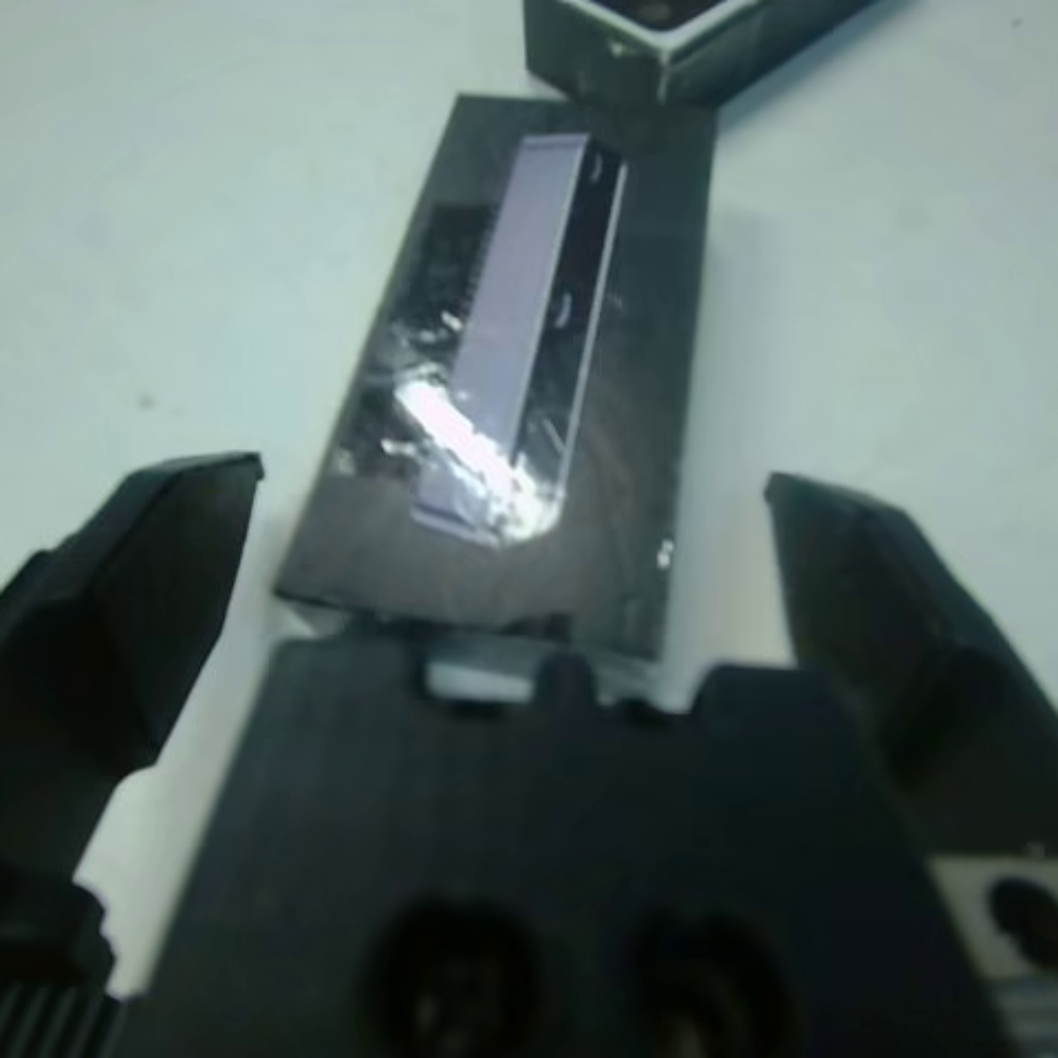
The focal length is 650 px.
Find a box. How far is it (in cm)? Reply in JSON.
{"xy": [494, 497], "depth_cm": 9.4}
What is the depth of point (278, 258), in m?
0.152
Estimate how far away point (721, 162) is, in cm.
15.3
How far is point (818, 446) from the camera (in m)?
0.120
